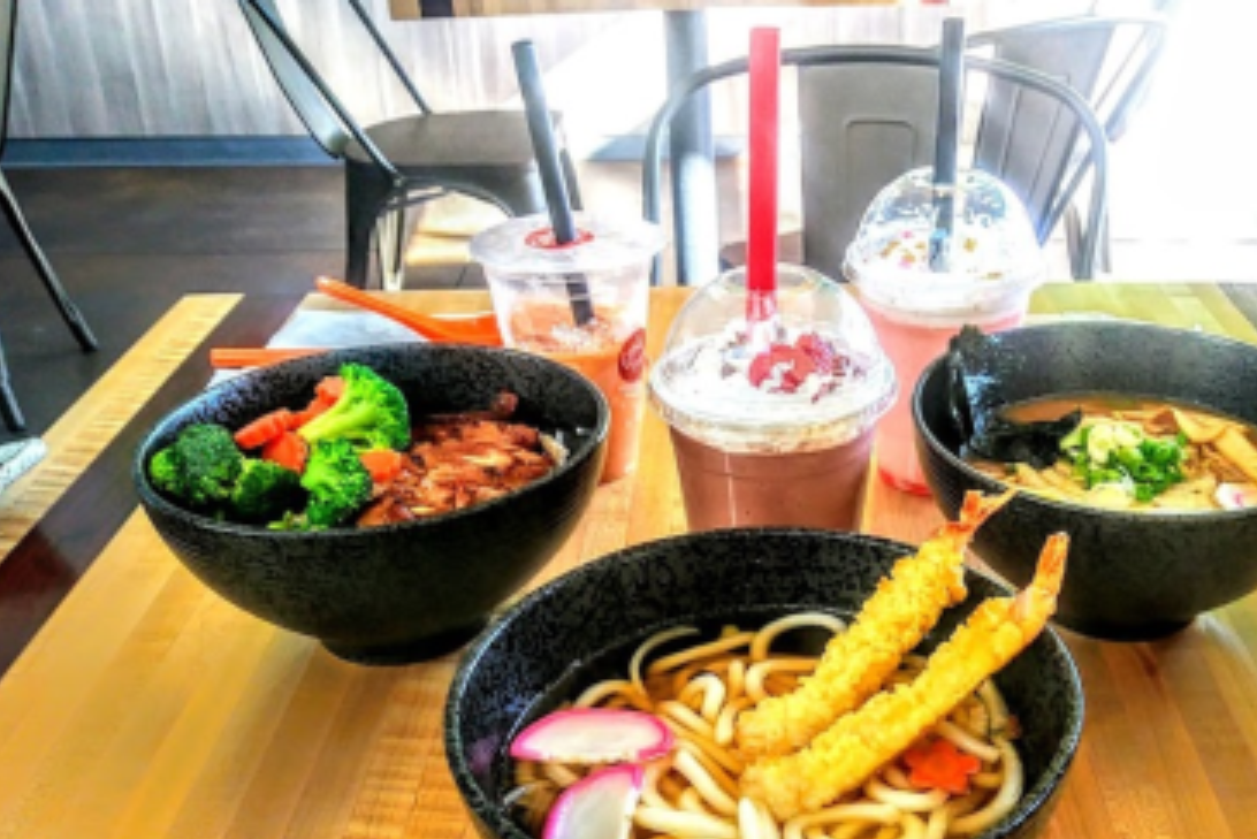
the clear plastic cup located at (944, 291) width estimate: 86 mm
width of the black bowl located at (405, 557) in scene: 161 mm
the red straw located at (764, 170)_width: 11 mm
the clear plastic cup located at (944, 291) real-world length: 149 mm
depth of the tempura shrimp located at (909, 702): 545 mm
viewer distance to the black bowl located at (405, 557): 591 mm
